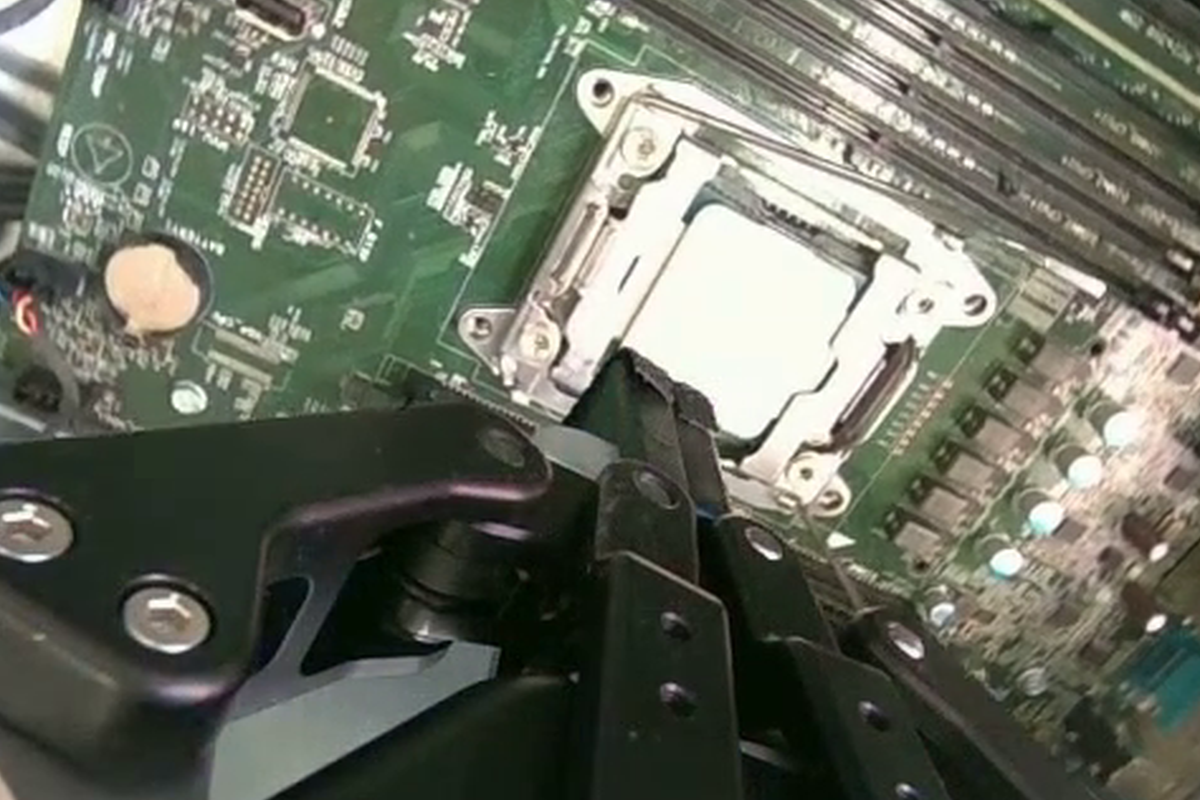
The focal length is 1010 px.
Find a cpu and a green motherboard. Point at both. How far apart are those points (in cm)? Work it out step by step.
Cpu: at (753, 305), depth: about 21.4 cm
Green motherboard: at (315, 112), depth: about 20.3 cm
Gap in the image plane: about 9.8 cm
Depth gap = 21.4 - 20.3 = 1.1 cm
Total distance = sqrt(gap in the image plane^2 + depth gap^2) = sqrt(9.8^2 + 1.1^2) = 9.9 cm
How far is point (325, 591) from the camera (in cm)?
9.7
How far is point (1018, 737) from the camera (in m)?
0.11
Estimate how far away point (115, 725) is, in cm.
6.7
